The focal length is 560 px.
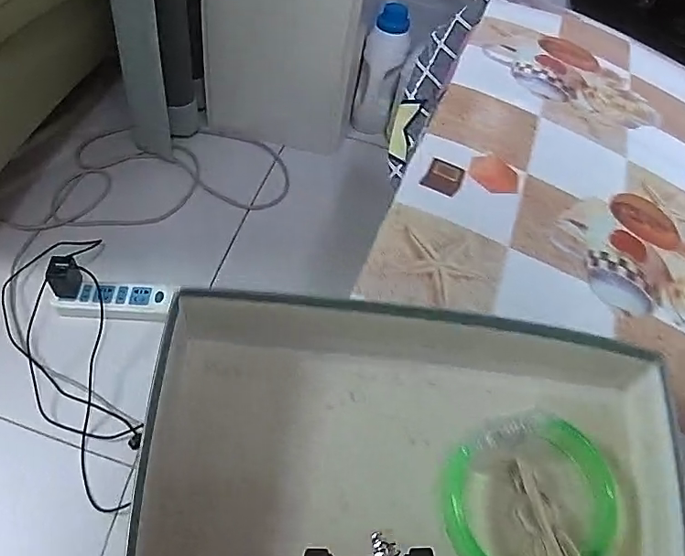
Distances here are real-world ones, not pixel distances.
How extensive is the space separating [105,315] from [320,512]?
0.761m

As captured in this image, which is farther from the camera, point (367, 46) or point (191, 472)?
point (367, 46)

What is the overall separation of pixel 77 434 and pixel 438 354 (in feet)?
2.318

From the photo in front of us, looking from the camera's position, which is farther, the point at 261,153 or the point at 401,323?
the point at 261,153

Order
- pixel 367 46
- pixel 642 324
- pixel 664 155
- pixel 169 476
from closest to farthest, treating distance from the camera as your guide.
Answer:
1. pixel 169 476
2. pixel 642 324
3. pixel 664 155
4. pixel 367 46

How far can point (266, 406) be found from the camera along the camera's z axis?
8.73 inches

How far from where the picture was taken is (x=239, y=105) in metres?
1.066

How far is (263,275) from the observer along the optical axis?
95.0 centimetres

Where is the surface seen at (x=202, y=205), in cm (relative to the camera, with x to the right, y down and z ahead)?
(-25.5, -14.2, 102.2)

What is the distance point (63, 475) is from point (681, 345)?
0.787 m

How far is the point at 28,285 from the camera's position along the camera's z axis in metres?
0.885

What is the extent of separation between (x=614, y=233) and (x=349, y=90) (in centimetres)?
79.8

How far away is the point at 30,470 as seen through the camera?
71.7cm

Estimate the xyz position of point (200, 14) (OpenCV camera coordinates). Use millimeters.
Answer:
(-249, -483, 910)

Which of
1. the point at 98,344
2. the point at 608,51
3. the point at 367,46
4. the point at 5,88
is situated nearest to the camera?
the point at 608,51

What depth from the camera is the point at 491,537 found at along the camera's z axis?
199mm

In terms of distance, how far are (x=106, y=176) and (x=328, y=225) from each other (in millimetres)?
452

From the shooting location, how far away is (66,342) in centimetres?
83.8

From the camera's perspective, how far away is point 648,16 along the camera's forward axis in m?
0.880

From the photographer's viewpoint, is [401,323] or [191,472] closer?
[191,472]

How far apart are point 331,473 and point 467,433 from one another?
0.199 ft

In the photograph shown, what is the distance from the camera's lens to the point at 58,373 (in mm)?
807

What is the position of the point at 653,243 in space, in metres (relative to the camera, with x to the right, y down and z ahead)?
(0.190, -0.031, 0.314)
